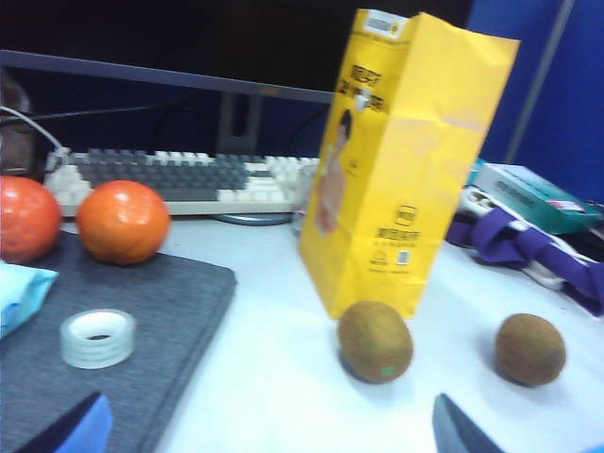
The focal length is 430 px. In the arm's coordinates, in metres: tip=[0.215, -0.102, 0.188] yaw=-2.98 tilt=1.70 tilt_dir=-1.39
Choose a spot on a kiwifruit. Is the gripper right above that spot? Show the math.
Kiwifruit: at (528, 348)
Going straight down, the gripper lands: below the image
Gap right in the image ≈ 0.213 m
Gap up in the image ≈ 0.235 m
Image right, in the arm's axes = (cos(yaw), sin(yaw)) = (cos(-2.98), sin(-2.98)) = (-0.987, -0.161)
Image up, in the arm's axes = (-sin(yaw), cos(yaw)) = (0.161, -0.987)
Move = gap right × image right + gap up × image up = 0.213 × (-0.987, -0.161) + 0.235 × (0.161, -0.987) = (-0.172, -0.266) m
New position = tip + move = (0.215, -0.102) + (-0.172, -0.266) = (0.043, -0.368) m
Length of the move = √((-0.172)² + (-0.266)²) = 0.317 m
Lined up (within 0.02 m)? 0.317 ≥ 0.02, so no
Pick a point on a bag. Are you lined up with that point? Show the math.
Bag: at (406, 159)
Going straight down, the gripper lands: below the image
Gap right in the image ≈ 0.089 m
Gap up in the image ≈ 0.289 m
Image right, in the arm's axes = (cos(yaw), sin(yaw)) = (cos(-2.98), sin(-2.98)) = (-0.987, -0.161)
Image up, in the arm's axes = (-sin(yaw), cos(yaw)) = (0.161, -0.987)
Move = gap right × image right + gap up × image up = 0.089 × (-0.987, -0.161) + 0.289 × (0.161, -0.987) = (-0.041, -0.300) m
New position = tip + move = (0.215, -0.102) + (-0.041, -0.300) = (0.174, -0.402) m
Length of the move = √((-0.041)² + (-0.300)²) = 0.303 m
Lined up (within 0.02 m)? 0.303 ≥ 0.02, so no
